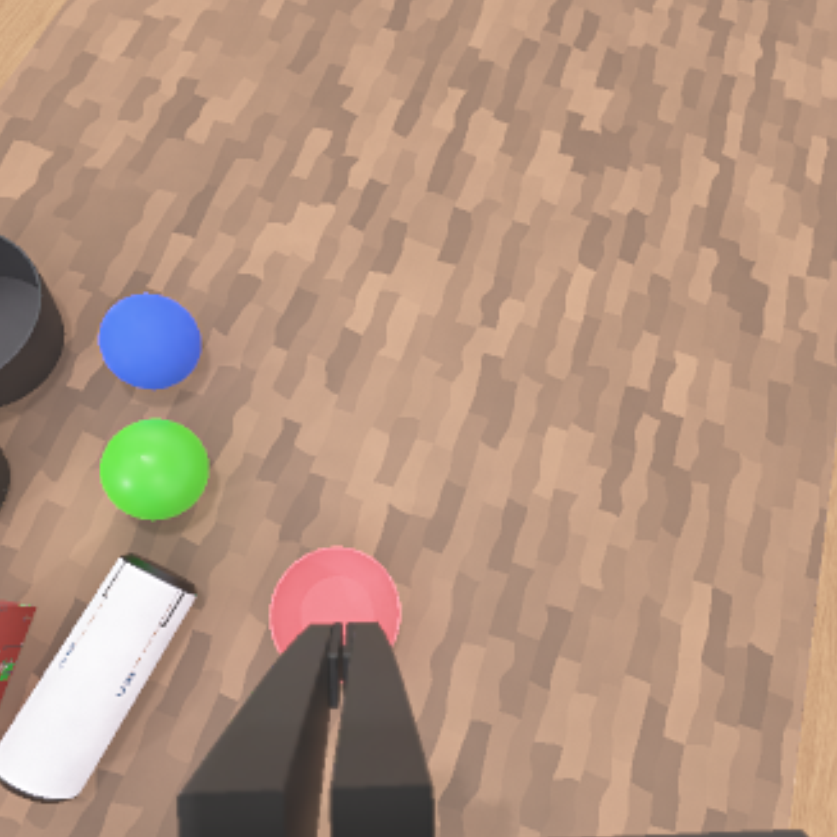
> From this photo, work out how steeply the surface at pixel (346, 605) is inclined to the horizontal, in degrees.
0°
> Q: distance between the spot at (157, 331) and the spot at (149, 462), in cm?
9.0 cm
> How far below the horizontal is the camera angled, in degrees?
70°
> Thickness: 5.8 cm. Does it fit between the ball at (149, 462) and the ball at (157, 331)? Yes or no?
no
